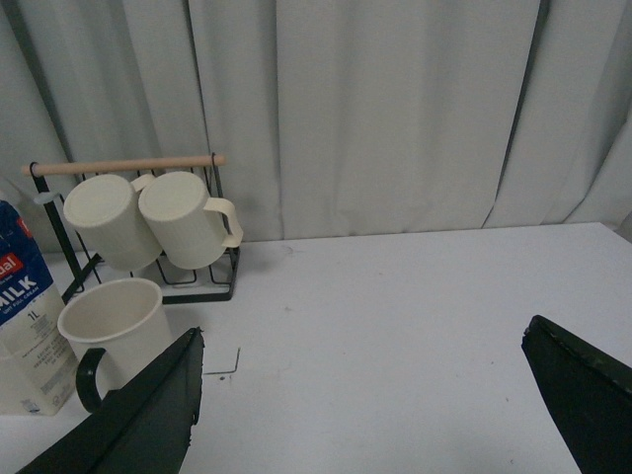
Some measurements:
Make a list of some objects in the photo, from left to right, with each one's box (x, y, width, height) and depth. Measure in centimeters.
- milk carton: [0, 200, 77, 215]; 35.8 cm
- black dish rack: [23, 153, 217, 151]; 48.5 cm
- white mug: [57, 278, 117, 133]; 43.5 cm
- white mug: [63, 175, 99, 97]; 41.9 cm
- white mug: [138, 172, 105, 98]; 43.5 cm

